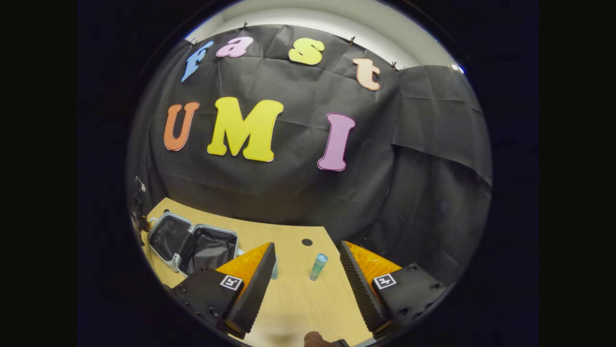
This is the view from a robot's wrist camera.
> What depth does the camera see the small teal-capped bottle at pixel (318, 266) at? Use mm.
roughly 482 mm
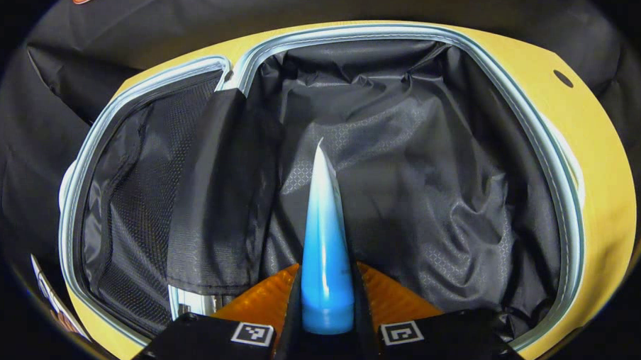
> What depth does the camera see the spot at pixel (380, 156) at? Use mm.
roughly 169 mm
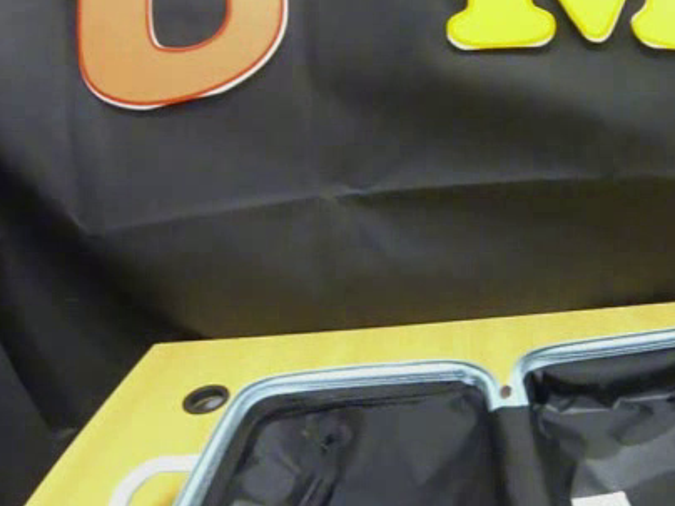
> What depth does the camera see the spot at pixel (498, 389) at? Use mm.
roughly 346 mm
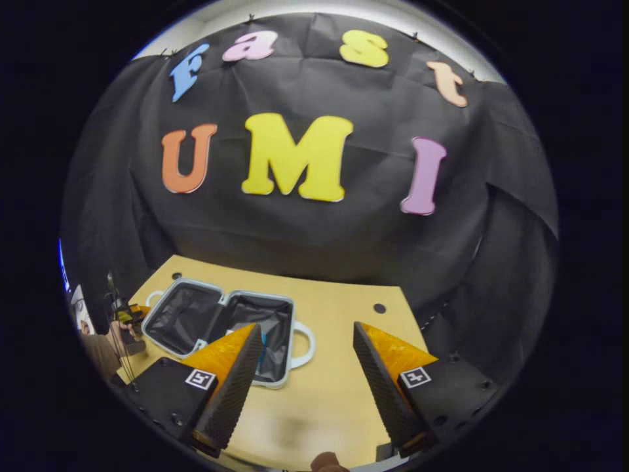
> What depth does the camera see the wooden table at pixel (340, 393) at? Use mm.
roughly 403 mm
